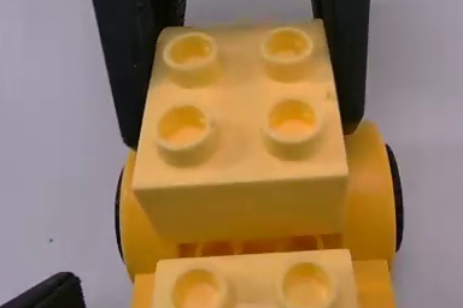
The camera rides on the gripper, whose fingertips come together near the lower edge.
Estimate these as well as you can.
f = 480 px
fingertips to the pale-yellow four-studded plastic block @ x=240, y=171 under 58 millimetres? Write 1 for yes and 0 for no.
1
